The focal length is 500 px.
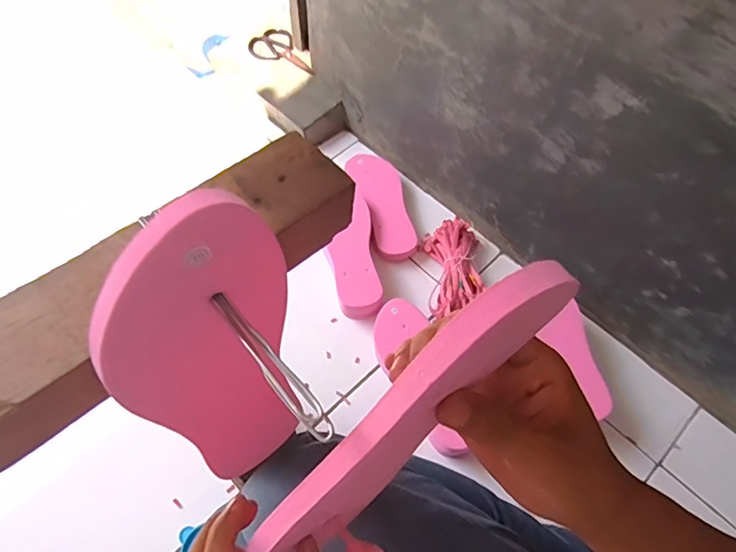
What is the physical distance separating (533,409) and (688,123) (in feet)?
1.55

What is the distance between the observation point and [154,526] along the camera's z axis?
77.6cm

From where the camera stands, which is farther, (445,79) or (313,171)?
(445,79)

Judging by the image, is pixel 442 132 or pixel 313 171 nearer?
pixel 313 171

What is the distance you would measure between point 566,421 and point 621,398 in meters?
0.60

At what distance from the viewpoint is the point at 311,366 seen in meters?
0.81

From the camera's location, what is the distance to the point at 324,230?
0.28 m

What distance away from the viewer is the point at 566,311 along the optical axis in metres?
0.73

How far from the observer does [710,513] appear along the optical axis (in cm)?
69.4

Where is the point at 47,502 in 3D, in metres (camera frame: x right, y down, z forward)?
(-0.479, 0.339, 0.742)

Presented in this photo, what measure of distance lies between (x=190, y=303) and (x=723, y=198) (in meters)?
0.61

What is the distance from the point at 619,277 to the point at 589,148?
21.1cm

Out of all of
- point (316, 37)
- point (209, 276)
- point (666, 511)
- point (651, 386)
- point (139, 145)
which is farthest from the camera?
point (139, 145)

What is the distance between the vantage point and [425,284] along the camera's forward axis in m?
0.89

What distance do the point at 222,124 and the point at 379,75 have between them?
1.380 feet

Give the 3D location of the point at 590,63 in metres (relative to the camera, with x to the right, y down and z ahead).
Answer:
(0.266, -0.255, 0.595)

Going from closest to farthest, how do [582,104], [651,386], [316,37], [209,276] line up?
1. [209,276]
2. [582,104]
3. [651,386]
4. [316,37]

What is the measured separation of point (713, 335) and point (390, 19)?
668mm

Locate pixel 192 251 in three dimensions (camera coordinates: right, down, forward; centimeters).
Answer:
(-7.1, -1.0, 20.2)

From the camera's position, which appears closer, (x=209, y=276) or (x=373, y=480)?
(x=209, y=276)

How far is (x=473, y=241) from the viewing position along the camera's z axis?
894 mm

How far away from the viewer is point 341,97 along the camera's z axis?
102.0 centimetres

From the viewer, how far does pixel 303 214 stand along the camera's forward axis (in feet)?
0.86
